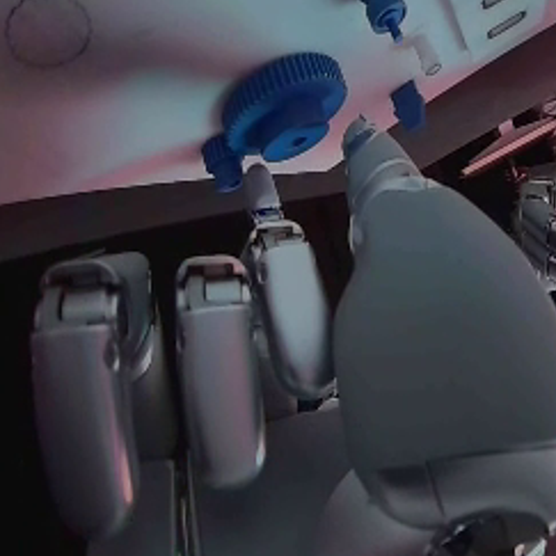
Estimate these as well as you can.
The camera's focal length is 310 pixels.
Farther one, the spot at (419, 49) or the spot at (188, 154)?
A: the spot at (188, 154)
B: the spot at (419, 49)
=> A: the spot at (188, 154)
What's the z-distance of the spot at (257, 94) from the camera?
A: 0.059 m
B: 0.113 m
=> B: 0.113 m
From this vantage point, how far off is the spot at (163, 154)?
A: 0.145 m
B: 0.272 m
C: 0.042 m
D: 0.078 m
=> A: 0.145 m
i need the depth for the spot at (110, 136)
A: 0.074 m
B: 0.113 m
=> B: 0.113 m
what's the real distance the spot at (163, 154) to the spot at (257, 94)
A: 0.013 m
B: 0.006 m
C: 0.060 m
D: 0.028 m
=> C: 0.060 m
